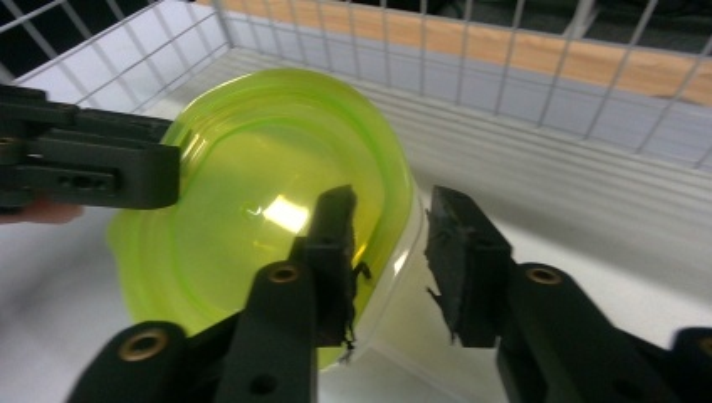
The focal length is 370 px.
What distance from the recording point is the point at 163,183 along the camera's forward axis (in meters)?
0.111

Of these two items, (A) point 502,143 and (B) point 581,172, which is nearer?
(B) point 581,172

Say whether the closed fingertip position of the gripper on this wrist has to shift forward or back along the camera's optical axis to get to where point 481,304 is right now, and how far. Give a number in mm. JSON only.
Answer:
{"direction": "back", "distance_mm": 36}

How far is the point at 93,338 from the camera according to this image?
18.4 centimetres

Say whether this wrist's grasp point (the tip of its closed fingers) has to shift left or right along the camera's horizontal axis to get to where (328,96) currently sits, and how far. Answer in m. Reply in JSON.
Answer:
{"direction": "left", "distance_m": 0.018}

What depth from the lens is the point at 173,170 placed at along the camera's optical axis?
0.376ft

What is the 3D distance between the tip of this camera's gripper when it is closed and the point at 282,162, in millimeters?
49

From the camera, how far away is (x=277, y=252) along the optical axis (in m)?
0.128

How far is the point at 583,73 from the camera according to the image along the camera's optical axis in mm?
255

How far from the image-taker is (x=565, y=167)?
19.3 centimetres

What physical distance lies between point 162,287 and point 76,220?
0.161m

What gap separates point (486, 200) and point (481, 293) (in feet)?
0.393

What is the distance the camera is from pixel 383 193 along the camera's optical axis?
0.113m

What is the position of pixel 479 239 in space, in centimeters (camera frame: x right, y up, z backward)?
(2.6, -0.8, -7.6)

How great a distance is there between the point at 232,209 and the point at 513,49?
26.0 cm

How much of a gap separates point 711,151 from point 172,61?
0.402 meters

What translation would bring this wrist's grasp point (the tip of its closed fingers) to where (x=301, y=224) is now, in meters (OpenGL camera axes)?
(-0.028, 0.001, -0.017)

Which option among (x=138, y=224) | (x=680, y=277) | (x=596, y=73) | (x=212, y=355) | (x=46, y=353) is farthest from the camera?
(x=596, y=73)

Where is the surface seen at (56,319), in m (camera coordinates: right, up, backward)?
(-0.159, -0.063, -0.193)

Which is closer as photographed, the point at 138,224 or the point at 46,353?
the point at 138,224

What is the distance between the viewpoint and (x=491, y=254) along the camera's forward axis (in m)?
0.074

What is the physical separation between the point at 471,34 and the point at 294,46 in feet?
0.496

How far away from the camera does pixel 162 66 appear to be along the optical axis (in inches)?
13.23

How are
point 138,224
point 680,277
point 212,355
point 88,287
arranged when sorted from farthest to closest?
point 88,287 > point 680,277 > point 138,224 > point 212,355

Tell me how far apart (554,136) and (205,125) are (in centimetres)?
18.5

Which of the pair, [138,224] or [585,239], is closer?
[138,224]

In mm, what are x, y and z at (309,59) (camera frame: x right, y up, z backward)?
(-36, 115, -293)
